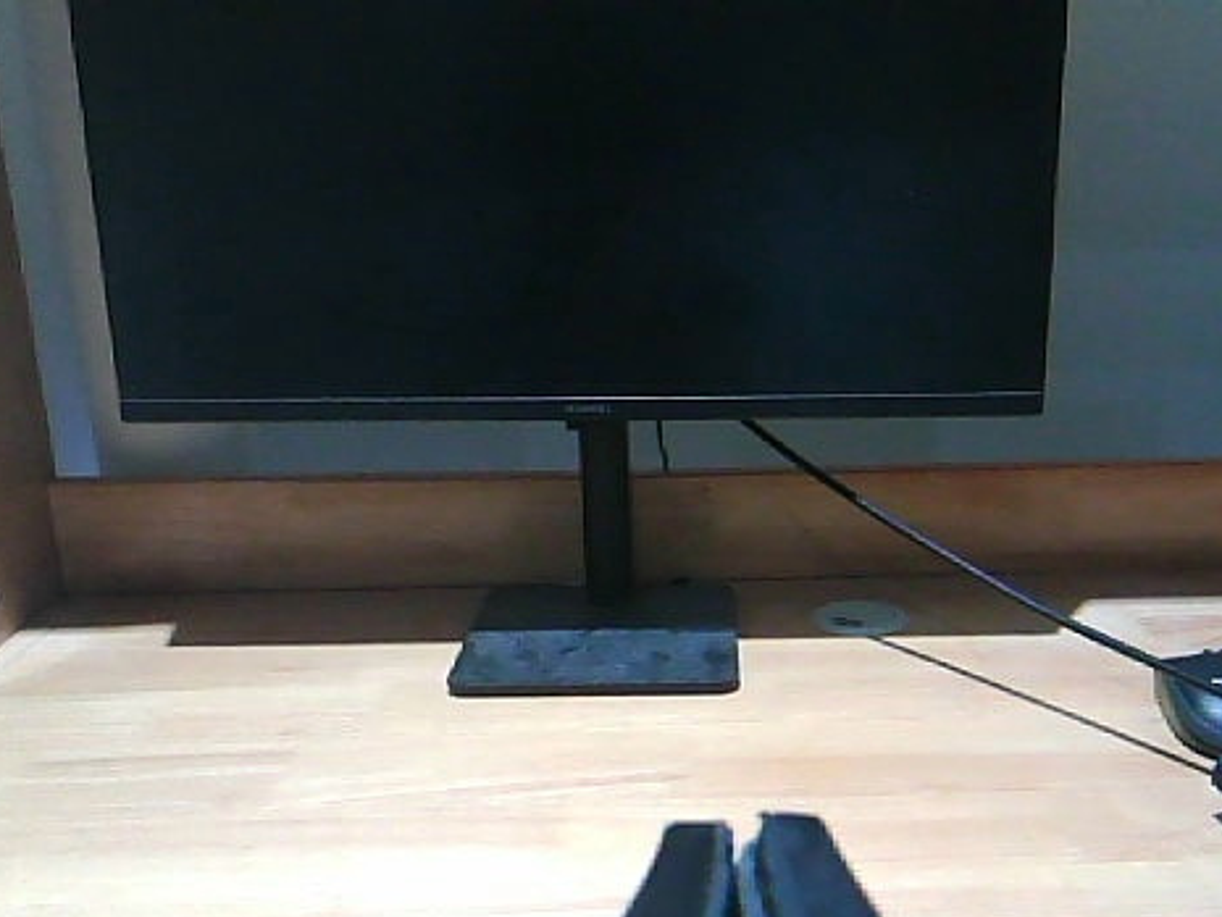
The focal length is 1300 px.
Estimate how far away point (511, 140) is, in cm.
70.9
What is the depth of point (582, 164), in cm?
71.5
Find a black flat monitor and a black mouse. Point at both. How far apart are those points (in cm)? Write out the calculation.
Black flat monitor: at (568, 201), depth ≈ 72.1 cm
Black mouse: at (1220, 702), depth ≈ 68.5 cm
Offset in the image plane ≈ 44.2 cm
Depth offset = 72.1 − 68.5 = 3.6 cm
Straight-line distance = √(offset in the image plane² + depth offset²) = √(44.2² + 3.6²) = 44.3 cm
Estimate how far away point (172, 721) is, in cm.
76.0
